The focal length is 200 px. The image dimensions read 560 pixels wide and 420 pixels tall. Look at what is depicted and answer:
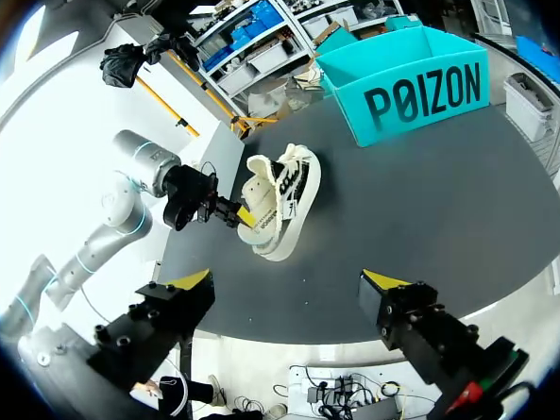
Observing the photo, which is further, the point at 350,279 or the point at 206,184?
the point at 206,184

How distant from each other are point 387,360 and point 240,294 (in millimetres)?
812

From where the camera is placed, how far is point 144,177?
0.31 m

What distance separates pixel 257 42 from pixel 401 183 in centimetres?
240.2

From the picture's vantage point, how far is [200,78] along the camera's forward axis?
186.1cm

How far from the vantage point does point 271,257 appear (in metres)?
0.36

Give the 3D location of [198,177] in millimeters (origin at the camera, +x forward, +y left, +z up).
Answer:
(339, 149, 58)

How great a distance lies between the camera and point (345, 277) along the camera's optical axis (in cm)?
28.9

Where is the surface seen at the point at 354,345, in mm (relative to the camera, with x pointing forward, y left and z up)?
(752, -355, -668)

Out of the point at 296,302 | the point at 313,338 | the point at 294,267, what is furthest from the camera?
the point at 294,267

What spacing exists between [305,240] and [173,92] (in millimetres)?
2264

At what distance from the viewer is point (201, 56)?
6.371 ft

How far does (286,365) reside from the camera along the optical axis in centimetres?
87.2

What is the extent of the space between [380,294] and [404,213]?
0.26 metres

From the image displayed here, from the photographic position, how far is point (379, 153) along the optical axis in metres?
0.36

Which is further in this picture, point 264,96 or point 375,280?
point 264,96

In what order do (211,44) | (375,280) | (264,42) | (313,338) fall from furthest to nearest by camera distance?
(211,44), (264,42), (313,338), (375,280)

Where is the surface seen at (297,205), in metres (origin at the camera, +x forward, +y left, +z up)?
(0.376, -0.034, 0.009)

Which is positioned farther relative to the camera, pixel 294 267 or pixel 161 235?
pixel 161 235

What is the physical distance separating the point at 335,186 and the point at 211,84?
233.8cm

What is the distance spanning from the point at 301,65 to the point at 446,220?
99.28 inches

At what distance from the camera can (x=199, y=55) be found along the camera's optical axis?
6.297ft

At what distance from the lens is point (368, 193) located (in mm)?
338
